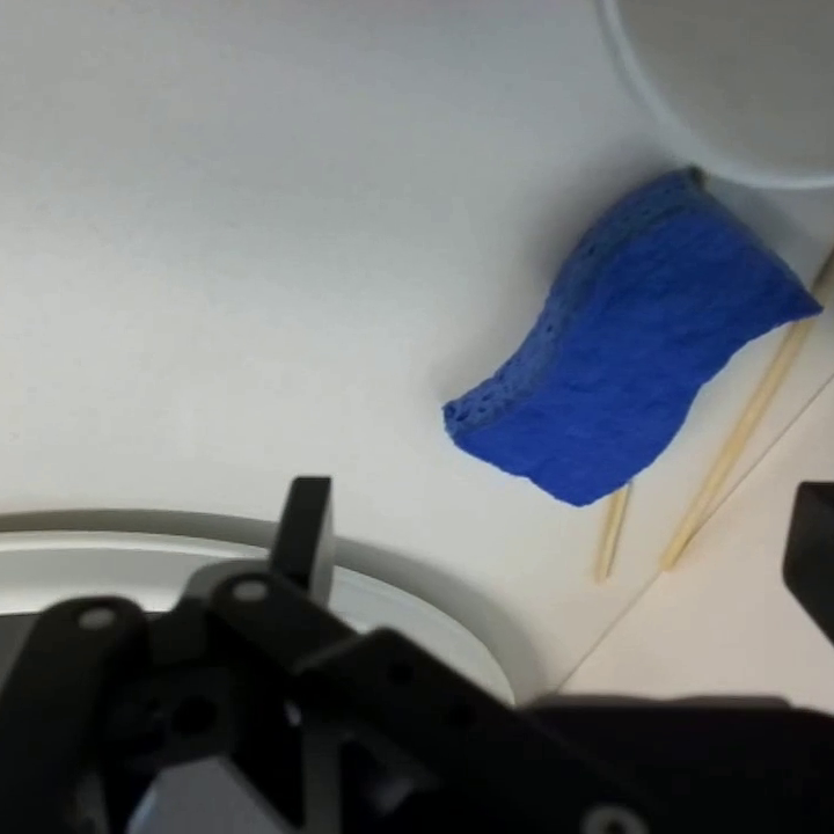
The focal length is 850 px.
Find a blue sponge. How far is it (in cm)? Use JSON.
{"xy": [674, 287], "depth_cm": 25.5}
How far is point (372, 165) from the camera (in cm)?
23.5
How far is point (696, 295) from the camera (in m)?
0.26
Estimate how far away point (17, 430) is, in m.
0.28
